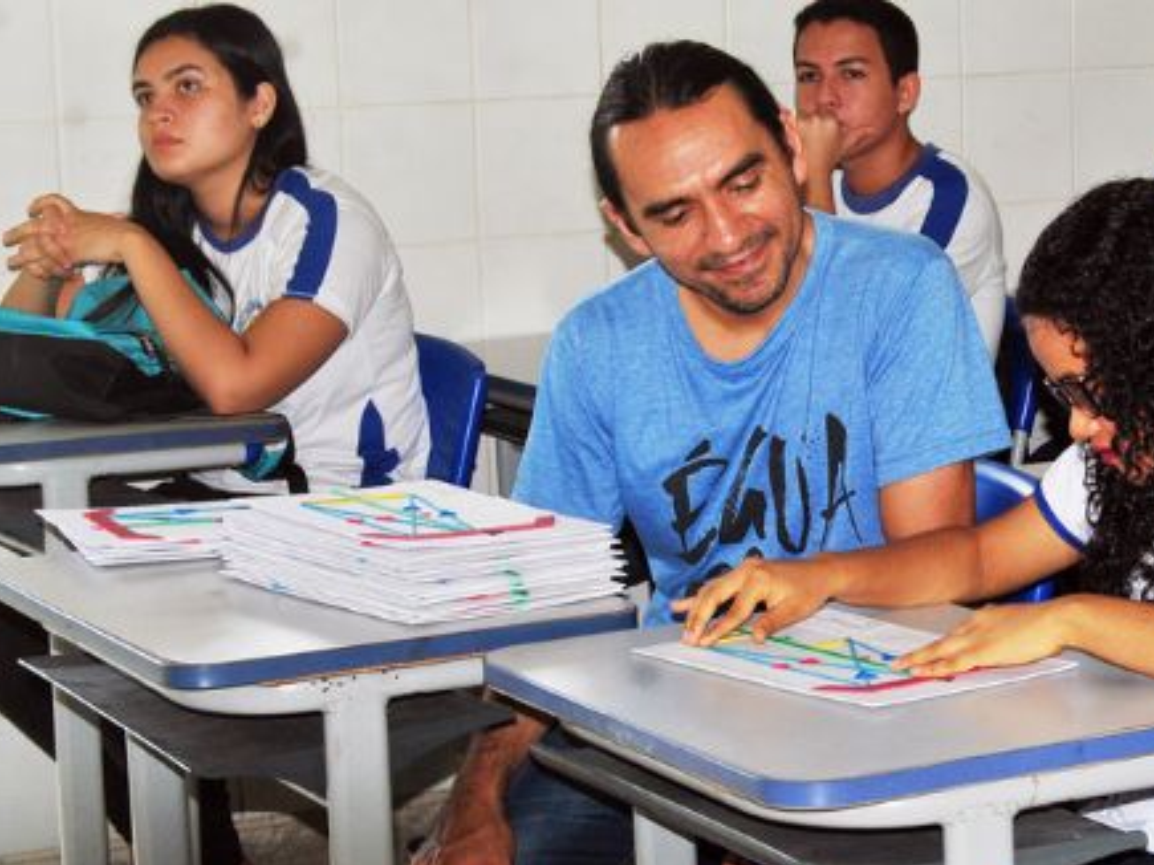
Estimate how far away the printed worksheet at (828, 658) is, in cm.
192.1
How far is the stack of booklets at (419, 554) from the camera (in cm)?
219.3
